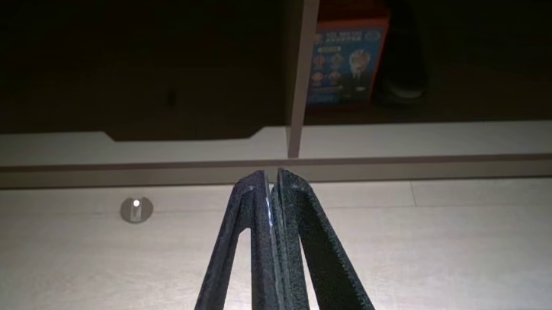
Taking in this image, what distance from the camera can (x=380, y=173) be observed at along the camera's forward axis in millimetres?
906

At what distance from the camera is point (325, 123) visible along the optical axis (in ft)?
2.978

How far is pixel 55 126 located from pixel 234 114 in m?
0.327

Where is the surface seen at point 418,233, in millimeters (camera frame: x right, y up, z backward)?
(242, -135, -869)

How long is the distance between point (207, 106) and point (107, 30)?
29.7cm

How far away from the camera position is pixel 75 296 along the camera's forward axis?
0.765m

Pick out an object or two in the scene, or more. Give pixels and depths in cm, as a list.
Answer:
- small round metal stud (136,210): 86.4 cm

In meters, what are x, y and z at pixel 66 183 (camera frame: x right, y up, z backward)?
(-0.381, -0.051, -0.871)

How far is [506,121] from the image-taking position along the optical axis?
928 millimetres

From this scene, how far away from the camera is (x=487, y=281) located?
821mm

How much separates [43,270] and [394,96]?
670 mm

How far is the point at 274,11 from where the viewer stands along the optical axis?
1078mm

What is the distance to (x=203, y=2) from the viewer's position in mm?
1088

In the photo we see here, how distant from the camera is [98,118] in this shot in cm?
89.5

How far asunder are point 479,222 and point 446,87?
0.258 metres

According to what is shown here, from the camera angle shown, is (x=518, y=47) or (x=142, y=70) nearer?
(x=142, y=70)

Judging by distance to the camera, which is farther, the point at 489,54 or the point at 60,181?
the point at 489,54

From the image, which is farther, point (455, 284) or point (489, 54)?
point (489, 54)
